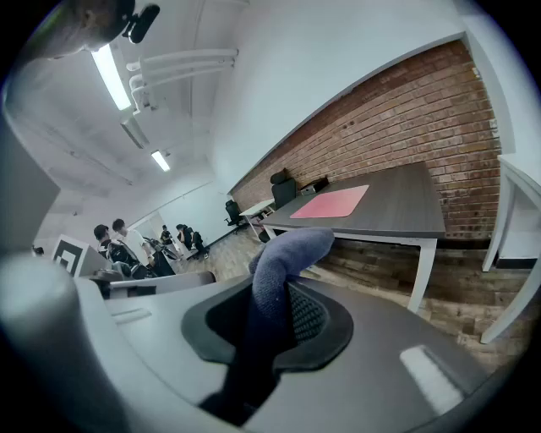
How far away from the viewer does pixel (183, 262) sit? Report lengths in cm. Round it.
About 403 centimeters.
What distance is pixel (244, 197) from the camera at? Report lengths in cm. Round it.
About 375 centimeters.
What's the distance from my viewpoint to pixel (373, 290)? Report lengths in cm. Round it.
Estimated at 75 centimeters.
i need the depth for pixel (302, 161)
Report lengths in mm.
It's about 1453 millimeters away.
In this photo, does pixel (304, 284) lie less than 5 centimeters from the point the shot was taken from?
no
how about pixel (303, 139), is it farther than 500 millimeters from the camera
yes
